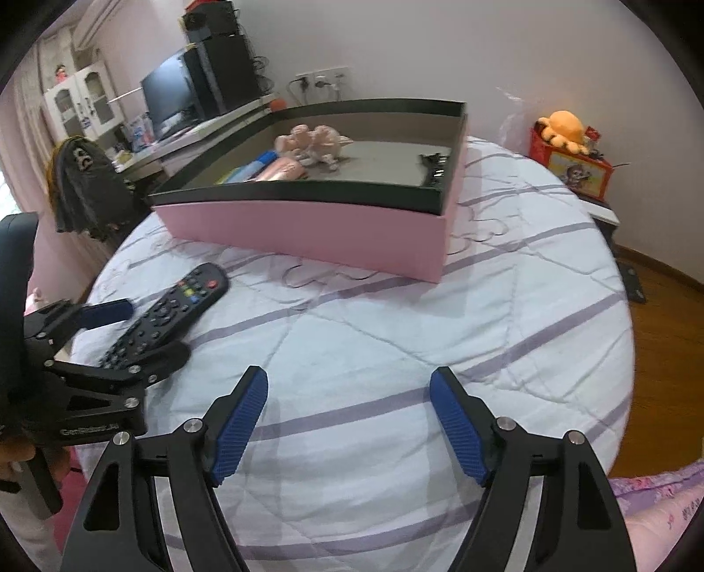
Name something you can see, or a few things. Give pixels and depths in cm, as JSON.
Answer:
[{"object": "bed", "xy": [396, 316], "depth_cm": 14.1}]

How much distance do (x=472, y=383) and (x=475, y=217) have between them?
130mm

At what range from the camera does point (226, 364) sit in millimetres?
140

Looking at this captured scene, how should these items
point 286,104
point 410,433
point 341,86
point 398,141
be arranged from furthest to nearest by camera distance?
point 286,104 → point 341,86 → point 398,141 → point 410,433

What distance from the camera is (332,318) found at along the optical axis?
0.148m

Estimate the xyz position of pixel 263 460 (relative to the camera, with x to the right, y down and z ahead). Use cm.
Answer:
(-3.8, 7.1, 10.3)

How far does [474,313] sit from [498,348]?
0.92 inches

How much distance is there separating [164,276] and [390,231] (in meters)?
0.201

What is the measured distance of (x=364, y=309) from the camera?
148mm

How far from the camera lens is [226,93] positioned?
77.0 cm

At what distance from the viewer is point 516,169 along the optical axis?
22.1 cm

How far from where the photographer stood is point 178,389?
13.3cm

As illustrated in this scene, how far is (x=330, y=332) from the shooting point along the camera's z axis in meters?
0.142

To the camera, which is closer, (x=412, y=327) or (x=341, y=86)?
(x=412, y=327)

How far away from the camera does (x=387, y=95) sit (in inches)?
34.76

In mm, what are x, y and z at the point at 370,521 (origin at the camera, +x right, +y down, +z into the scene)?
(9, 85, 79)

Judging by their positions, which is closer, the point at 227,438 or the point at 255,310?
the point at 227,438

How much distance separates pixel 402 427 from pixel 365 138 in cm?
33.2
